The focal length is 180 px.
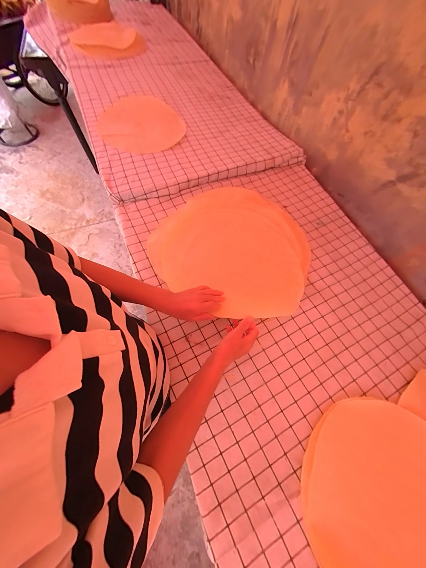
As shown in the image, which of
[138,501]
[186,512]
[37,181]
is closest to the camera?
[138,501]

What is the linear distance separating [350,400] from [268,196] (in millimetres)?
691

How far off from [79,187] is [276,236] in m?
1.878

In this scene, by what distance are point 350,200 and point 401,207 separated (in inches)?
6.85

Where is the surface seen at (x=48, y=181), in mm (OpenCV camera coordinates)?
(-1443, -900, 1595)

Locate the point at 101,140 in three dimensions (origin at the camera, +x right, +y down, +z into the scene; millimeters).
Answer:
(-443, -567, 721)

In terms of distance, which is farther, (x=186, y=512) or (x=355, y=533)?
(x=186, y=512)

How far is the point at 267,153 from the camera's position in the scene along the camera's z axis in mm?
753

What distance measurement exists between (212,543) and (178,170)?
99.5cm

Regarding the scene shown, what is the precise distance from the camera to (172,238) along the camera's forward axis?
597 millimetres

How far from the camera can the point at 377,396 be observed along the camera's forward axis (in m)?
0.456

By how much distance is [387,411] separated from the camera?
1.406 feet

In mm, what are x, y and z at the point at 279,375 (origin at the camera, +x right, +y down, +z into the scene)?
(171, 235, 469)

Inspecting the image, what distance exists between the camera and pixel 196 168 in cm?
70.3

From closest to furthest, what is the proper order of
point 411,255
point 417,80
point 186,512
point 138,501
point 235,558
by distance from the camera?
point 138,501
point 235,558
point 417,80
point 411,255
point 186,512

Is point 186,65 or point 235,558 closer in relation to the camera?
point 235,558

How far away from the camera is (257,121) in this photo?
87.7 cm

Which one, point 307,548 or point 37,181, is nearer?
point 307,548

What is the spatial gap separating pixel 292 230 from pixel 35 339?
671mm

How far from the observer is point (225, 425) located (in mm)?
423

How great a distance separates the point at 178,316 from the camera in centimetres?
41.6

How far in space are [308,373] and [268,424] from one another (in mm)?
162

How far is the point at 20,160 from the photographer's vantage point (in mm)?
1657
